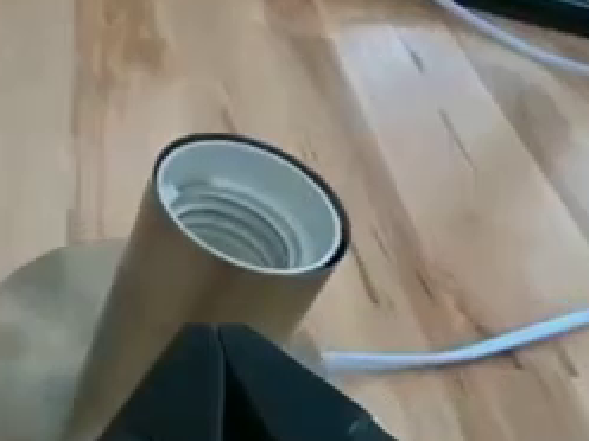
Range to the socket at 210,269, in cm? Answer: 14.8 cm.
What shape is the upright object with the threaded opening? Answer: A hollow cylinder
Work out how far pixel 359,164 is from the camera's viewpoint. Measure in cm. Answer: 33.0 cm.
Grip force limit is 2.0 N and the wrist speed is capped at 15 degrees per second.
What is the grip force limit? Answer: The grip force limit is 2.0 N.
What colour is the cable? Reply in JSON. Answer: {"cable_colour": "white"}
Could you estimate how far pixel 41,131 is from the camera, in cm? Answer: 26.6 cm.
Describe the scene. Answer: A gold or tan tube with a white threaded opening stands at a tilt over a wooden surface. Pale cables run across the wood on the right, and a dark object shows at the top right corner. Black gripper parts reach in from the bottom edge.
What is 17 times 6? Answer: 102
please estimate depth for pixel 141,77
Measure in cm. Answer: 31.7 cm.
